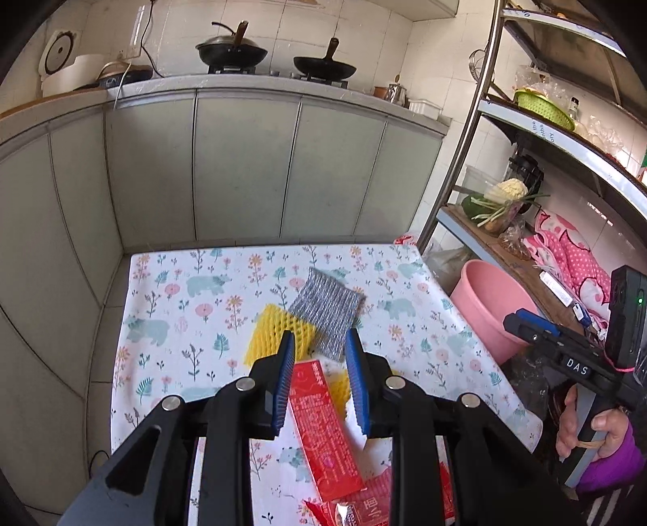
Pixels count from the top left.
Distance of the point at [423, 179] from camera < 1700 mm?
Yes

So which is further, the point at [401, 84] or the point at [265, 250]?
The point at [401, 84]

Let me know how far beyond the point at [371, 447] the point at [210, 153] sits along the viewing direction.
587 mm

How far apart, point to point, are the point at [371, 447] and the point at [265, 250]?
311 mm

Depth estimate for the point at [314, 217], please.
1163 mm

